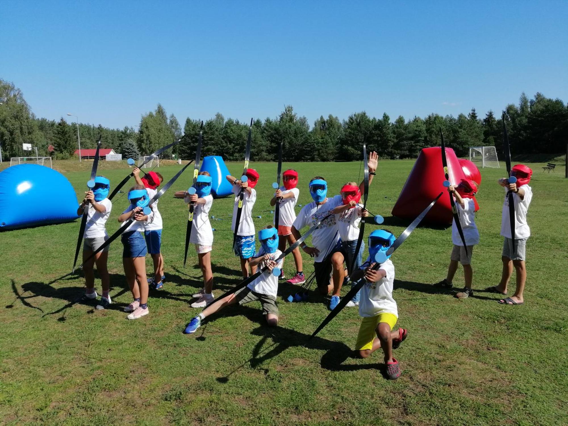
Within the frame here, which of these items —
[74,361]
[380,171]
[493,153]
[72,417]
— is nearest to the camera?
[72,417]

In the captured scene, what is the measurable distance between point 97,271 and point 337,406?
605 centimetres

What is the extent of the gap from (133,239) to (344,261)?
3.34 m

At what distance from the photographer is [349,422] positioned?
345cm

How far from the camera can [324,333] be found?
16.9ft

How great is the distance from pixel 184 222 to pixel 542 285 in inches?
390

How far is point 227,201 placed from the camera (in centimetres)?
1772

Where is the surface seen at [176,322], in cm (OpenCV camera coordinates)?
(-150, 153, 555)

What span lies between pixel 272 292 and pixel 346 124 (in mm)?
68894

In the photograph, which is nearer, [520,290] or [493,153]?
[520,290]

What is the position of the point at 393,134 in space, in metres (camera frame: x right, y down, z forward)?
(17.24, -12.29, 62.28)

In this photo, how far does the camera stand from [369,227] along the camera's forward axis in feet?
38.7

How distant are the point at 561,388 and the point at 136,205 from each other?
5.58 m

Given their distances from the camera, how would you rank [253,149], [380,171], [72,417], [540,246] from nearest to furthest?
[72,417], [540,246], [380,171], [253,149]

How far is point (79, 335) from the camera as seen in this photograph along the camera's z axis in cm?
520

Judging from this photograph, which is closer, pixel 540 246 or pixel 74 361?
pixel 74 361

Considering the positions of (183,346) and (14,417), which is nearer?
(14,417)

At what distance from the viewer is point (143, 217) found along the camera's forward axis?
562 cm

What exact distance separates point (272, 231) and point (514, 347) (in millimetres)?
3228

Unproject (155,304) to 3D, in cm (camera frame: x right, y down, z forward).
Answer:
(-201, 143, 620)

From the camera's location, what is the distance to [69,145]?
240 feet

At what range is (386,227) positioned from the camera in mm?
11617

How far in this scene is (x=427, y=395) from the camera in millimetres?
3809
